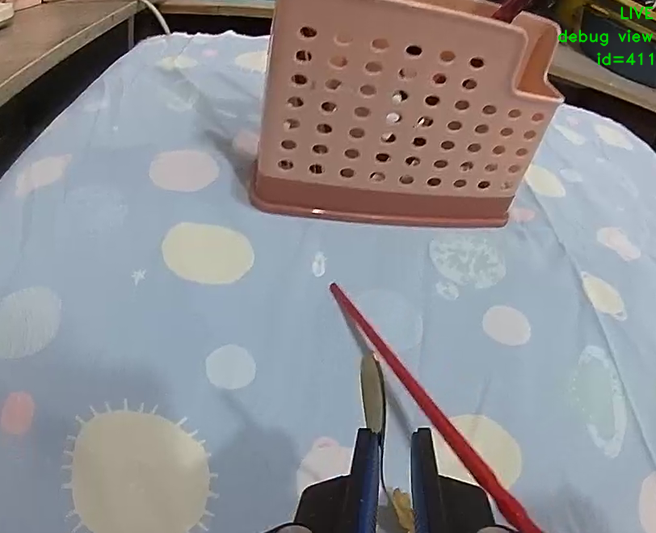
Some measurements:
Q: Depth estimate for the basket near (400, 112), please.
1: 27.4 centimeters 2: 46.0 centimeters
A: 1
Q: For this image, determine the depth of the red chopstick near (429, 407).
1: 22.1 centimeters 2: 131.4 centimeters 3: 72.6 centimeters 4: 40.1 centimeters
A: 1
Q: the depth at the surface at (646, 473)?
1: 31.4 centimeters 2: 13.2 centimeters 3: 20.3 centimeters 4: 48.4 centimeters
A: 3
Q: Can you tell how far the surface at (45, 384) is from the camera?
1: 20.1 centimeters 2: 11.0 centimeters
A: 1
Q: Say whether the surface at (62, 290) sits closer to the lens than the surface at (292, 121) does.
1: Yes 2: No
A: 1
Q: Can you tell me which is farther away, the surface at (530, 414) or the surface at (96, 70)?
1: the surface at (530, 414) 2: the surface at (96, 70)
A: 2
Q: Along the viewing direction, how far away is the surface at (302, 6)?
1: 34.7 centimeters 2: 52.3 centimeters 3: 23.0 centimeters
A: 3
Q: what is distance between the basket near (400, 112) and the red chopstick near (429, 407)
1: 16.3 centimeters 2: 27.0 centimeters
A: 1
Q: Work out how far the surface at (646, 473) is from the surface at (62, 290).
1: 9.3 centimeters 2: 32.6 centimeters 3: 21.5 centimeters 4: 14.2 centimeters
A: 2
